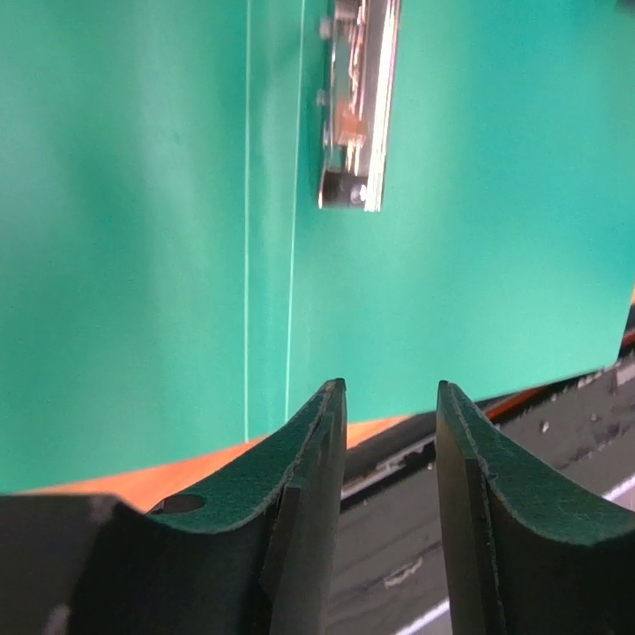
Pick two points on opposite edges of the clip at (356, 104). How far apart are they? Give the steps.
Real size ≈ 2.8 cm
Endpoints: (321, 102), (390, 106)
Size in pixels = sqrt((390 - 321)^2 + (106 - 102)^2) = 69 px
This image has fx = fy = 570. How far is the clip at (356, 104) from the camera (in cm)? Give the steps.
Depth = focal length * real size / size in pixels = 570 * 2.8 / 69 = 23.1 cm
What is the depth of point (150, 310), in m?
0.226
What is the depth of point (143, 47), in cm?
19.2
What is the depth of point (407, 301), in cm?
28.7
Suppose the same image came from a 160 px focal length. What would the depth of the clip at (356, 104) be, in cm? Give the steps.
Depth = focal length * real size / size in pixels = 160 * 2.8 / 69 = 6.5 cm
